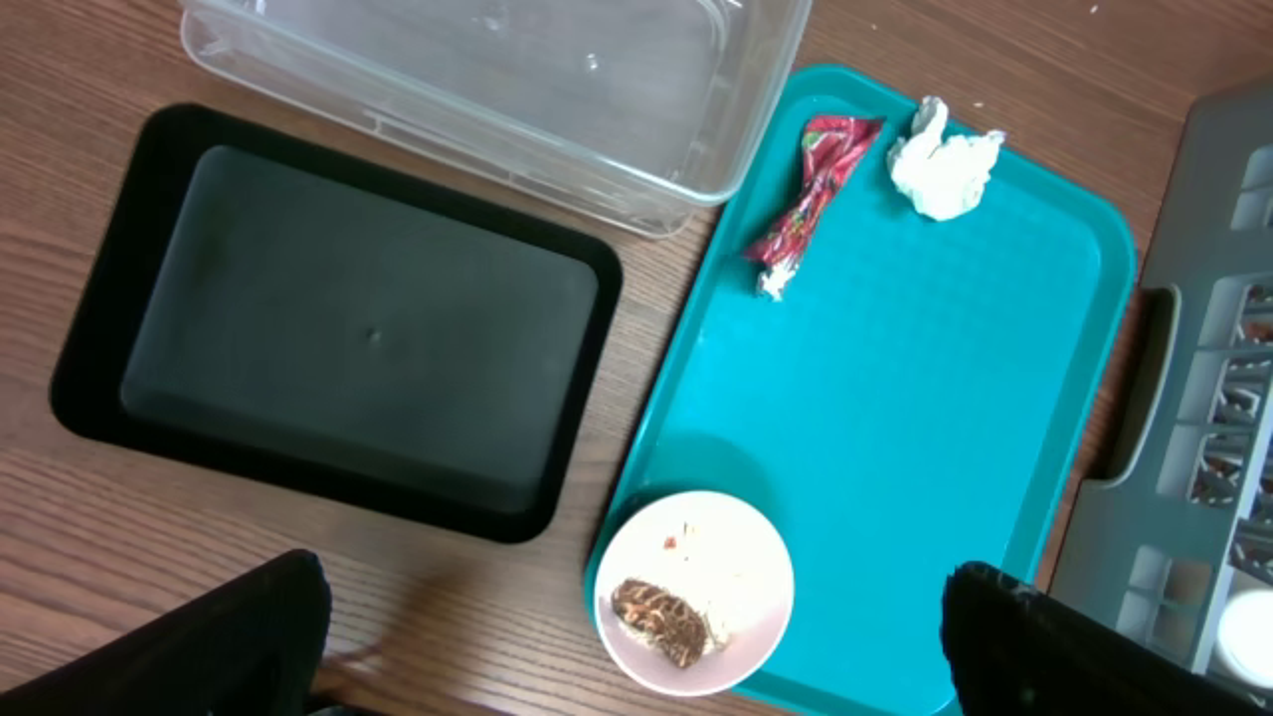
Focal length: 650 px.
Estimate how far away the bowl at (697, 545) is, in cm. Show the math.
Real span ≈ 12.1 cm
Opposite edges: (595, 593), (792, 593)
Span in the image = 792 − 595 = 197 px
Distance = focal length × real span ÷ span in the image = 650 × 12.1 ÷ 197 = 39.9 cm
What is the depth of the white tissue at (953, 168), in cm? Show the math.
Real span ≈ 6.6 cm
Opposite edges: (898, 139), (984, 185)
Span in the image = √((984 − 898)² + (185 − 139)²) = 98 px
Distance = focal length × real span ÷ span in the image = 650 × 6.6 ÷ 98 = 43.8 cm
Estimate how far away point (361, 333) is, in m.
0.389
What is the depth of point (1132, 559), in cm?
42.6
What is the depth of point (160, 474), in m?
0.369
